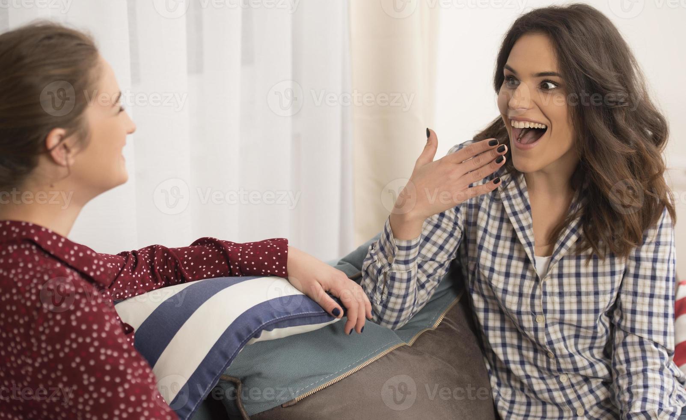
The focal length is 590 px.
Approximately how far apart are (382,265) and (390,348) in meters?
0.19

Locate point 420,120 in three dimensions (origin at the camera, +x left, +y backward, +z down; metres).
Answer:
(-0.28, -2.13, -0.32)

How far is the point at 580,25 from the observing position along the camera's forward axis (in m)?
1.14

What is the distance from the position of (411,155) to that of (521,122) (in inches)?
38.0

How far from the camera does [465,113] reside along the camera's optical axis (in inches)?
95.3

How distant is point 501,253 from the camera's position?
4.09ft

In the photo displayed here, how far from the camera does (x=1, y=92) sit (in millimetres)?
716

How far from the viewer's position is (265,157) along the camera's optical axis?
1877 millimetres

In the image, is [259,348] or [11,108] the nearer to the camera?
[11,108]

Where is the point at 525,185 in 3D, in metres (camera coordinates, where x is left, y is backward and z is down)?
(-0.40, -1.28, -0.05)

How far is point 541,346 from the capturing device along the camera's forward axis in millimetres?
1222

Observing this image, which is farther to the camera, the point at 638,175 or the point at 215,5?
the point at 215,5

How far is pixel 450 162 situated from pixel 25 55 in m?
0.74

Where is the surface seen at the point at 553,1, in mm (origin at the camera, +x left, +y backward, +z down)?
(-817, -2279, -808)

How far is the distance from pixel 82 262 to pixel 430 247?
715 millimetres

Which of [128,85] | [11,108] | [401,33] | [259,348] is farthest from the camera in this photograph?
[401,33]

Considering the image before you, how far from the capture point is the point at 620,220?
1.16 meters

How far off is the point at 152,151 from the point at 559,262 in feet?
3.37

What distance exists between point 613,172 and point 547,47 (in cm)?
28

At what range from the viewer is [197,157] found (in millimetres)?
1714

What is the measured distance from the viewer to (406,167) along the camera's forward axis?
83.9 inches

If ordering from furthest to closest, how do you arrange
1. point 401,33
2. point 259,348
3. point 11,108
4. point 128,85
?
1. point 401,33
2. point 128,85
3. point 259,348
4. point 11,108

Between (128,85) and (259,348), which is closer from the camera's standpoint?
(259,348)
